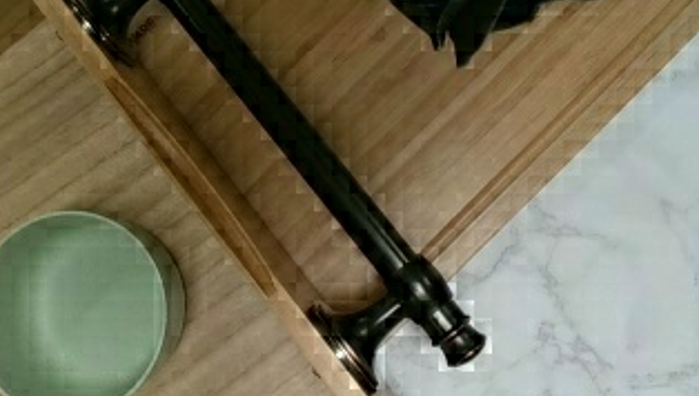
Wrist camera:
Input: What's the depth to the marble bench at (635, 276), in centimetres?
Output: 44.1 cm
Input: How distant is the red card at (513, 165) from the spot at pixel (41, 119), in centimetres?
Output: Red card not found
Input: is there a bowl here
Write 1 for yes and 0 for no.
Output: 1
Input: How far is the spot at pixel (346, 161) from me, looking through this camera, in centimetres?
Output: 44.1 cm
